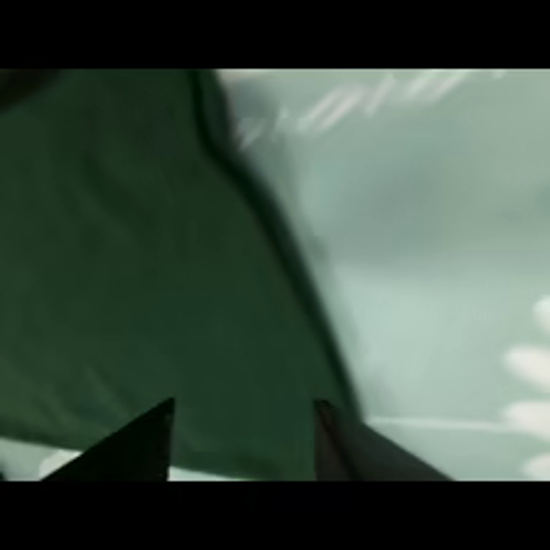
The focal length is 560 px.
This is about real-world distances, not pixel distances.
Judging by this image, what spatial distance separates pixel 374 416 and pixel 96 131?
0.17m

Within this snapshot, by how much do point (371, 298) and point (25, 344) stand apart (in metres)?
0.25

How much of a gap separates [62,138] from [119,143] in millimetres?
36

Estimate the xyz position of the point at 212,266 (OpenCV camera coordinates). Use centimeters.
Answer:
(-1.1, -1.7, 24.0)

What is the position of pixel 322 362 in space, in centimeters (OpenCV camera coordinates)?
(3.4, 2.3, 22.9)

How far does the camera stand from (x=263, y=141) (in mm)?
198

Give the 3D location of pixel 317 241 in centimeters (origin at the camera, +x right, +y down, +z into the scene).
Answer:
(2.9, -2.3, 20.4)

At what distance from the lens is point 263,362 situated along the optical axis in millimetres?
249

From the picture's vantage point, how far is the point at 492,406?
7.65 inches

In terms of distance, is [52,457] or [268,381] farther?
[52,457]

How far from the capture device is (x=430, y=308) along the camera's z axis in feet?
0.62

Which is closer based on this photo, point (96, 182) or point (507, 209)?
point (507, 209)

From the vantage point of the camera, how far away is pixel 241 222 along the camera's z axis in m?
0.22

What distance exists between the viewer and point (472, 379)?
193 mm

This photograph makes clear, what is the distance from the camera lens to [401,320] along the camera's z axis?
0.20m

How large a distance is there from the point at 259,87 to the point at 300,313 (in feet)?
0.28

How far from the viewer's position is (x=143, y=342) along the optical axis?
0.963ft

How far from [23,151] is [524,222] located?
0.744ft

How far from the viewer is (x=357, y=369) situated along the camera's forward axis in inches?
8.68

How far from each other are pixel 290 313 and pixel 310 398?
4.2 cm

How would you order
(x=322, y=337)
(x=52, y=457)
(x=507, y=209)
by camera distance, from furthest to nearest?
(x=52, y=457) → (x=322, y=337) → (x=507, y=209)

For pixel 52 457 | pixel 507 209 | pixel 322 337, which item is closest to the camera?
pixel 507 209

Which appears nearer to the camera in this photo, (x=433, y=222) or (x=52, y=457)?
(x=433, y=222)
